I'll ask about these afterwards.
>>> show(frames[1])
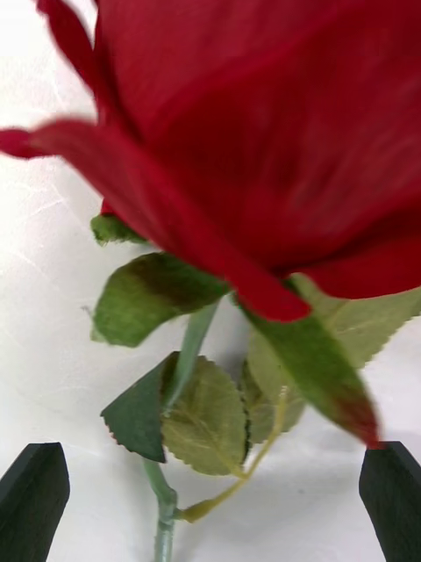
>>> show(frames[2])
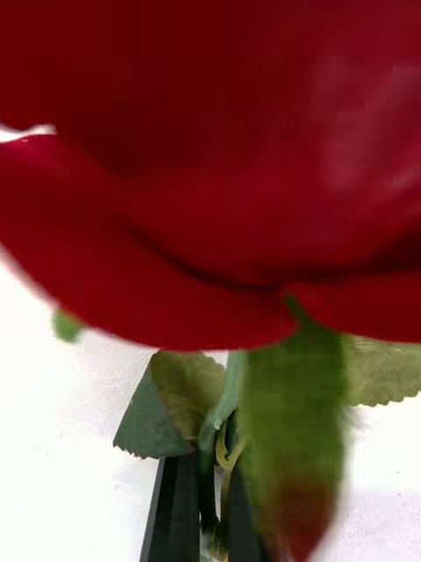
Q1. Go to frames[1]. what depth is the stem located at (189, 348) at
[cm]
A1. 8.1 centimetres

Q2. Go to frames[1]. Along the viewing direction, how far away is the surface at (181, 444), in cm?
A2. 9.4 centimetres

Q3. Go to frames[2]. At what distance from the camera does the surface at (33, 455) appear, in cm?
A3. 11.3 centimetres

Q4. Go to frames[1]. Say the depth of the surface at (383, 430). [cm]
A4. 10.5 centimetres

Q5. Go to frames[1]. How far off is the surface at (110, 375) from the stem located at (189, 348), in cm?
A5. 4.7 centimetres

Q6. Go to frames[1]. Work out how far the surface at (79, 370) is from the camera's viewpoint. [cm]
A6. 11.7 centimetres

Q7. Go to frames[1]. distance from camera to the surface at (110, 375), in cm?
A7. 11.6 centimetres

